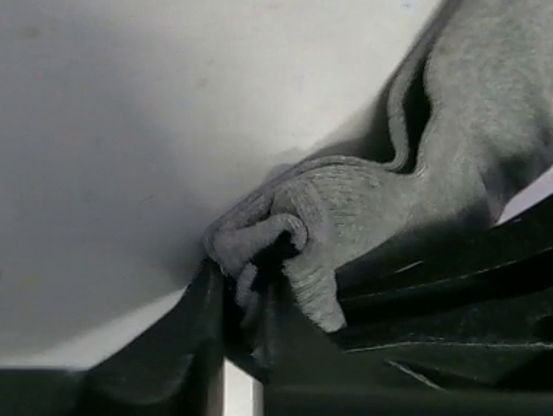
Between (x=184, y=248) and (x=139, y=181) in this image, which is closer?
(x=139, y=181)

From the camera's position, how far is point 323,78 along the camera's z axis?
0.428 ft

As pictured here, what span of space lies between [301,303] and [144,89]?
71 millimetres

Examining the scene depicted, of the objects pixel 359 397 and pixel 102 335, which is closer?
pixel 359 397

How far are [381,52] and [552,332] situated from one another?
3.40 inches

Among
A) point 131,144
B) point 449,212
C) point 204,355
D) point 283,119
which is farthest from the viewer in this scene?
point 449,212

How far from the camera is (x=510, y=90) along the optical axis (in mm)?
165

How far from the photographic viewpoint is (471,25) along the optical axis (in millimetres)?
144

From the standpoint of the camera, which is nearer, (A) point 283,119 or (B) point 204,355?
(B) point 204,355

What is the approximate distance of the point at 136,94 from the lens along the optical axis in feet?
0.34

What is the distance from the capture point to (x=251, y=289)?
122 mm

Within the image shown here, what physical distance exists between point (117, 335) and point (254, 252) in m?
0.04

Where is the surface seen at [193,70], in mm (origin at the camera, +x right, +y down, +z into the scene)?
(-16, -26, 107)

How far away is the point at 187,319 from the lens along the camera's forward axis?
0.10 meters

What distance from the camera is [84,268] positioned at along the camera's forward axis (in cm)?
12.5

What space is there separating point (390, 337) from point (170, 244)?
68 millimetres

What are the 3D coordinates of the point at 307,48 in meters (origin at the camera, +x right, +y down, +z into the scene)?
(0.007, -0.034, 0.121)

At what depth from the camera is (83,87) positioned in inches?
3.78

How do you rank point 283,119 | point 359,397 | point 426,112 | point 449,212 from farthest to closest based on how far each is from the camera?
point 449,212 > point 426,112 > point 283,119 > point 359,397

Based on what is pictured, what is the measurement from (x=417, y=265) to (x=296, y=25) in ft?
0.29

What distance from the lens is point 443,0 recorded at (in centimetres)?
13.7

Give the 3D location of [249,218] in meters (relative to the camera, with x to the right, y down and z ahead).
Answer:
(-0.007, 0.003, 0.140)
